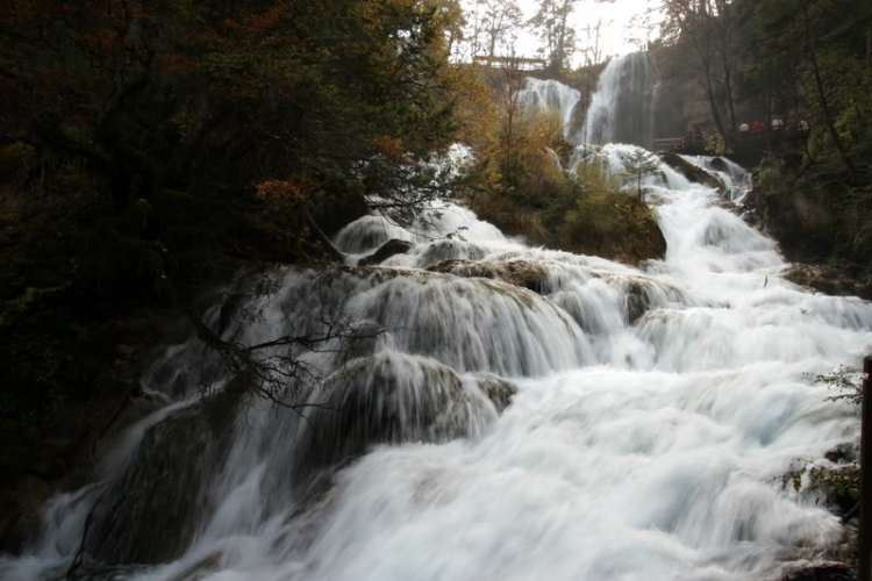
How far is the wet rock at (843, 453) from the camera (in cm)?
378.7
